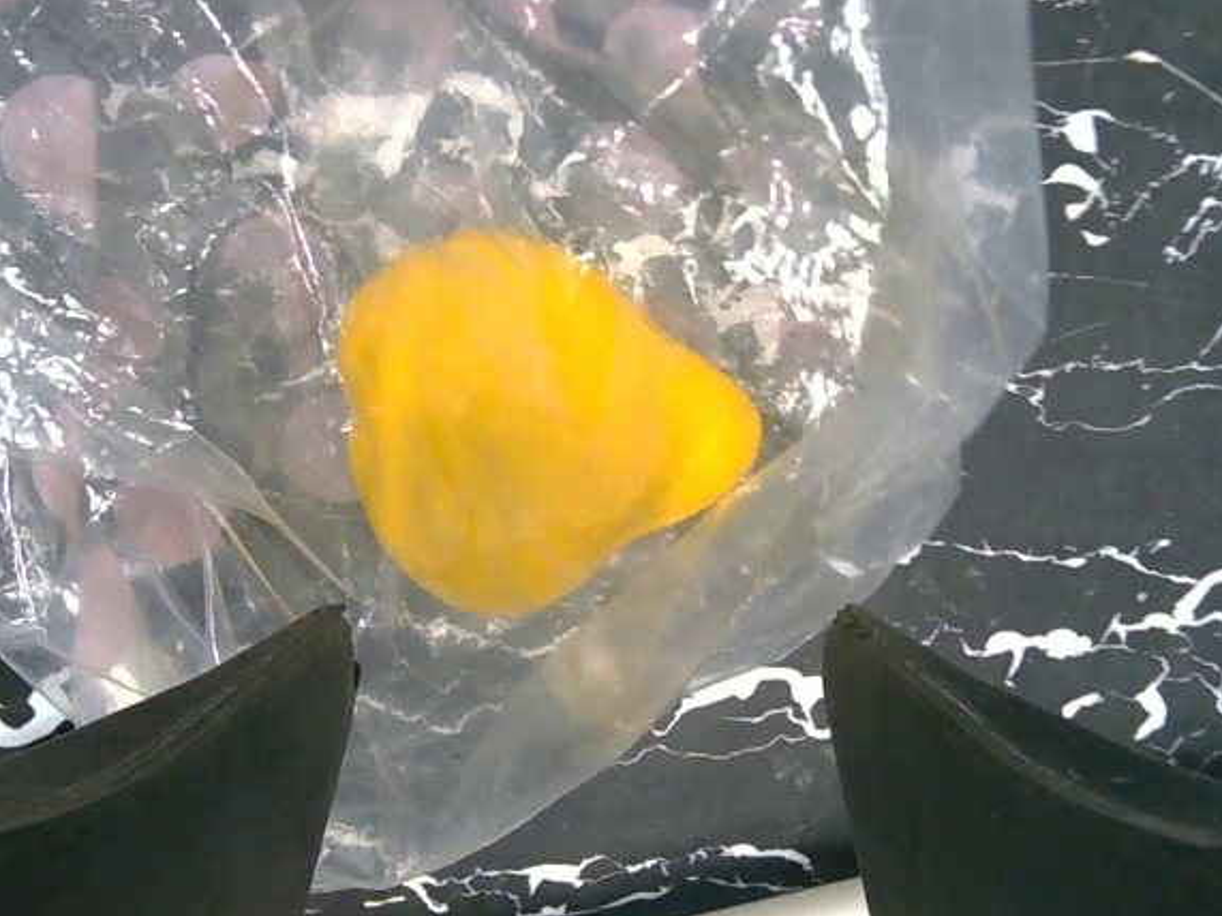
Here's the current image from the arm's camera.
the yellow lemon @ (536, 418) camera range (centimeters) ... 19.5
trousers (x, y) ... trousers not found
